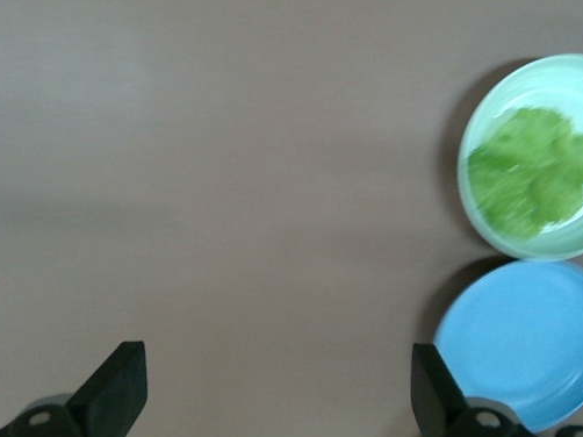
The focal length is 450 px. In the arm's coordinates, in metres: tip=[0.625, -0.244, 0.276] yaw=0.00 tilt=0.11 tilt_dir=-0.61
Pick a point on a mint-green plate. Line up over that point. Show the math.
Mint-green plate: pixel (580, 85)
Where the gripper would land: (270, 219)
Gap right in the picture ≈ 0.304 m
Gap up in the picture ≈ 0.122 m
Picture right, in the arm's axes = (cos(yaw), sin(yaw)) = (cos(0.00), sin(0.00)) = (1.000, 0.000)
Picture up, in the arm's axes = (-sin(yaw), cos(yaw)) = (0.000, 1.000)
Move = gap right · picture right + gap up · picture up = 0.304 · (1.000, 0.000) + 0.122 · (0.000, 1.000) = (0.304, 0.122) m
Target = tip + move = (0.625, -0.244) + (0.304, 0.122) = (0.929, -0.122) m
Length of the move = √(0.304² + 0.122²) = 0.328 m
Already lined up (within 0.02 m)? 0.328 ≥ 0.02, so no
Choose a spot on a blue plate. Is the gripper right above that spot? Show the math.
Blue plate: pixel (526, 341)
Where the gripper would land: (270, 219)
Gap right in the picture ≈ 0.269 m
Gap up in the picture ≈ -0.144 m
Picture right, in the arm's axes = (cos(yaw), sin(yaw)) = (cos(0.00), sin(0.00)) = (1.000, 0.000)
Picture up, in the arm's axes = (-sin(yaw), cos(yaw)) = (0.000, 1.000)
Move = gap right · picture right + gap up · picture up = 0.269 · (1.000, 0.000) + (-0.144) · (0.000, 1.000) = (0.269, -0.144) m
Target = tip + move = (0.625, -0.244) + (0.269, -0.144) = (0.894, -0.388) m
Length of the move = √(0.269² + (-0.144)²) = 0.305 m
Lined up (within 0.02 m)? 0.305 ≥ 0.02, so no
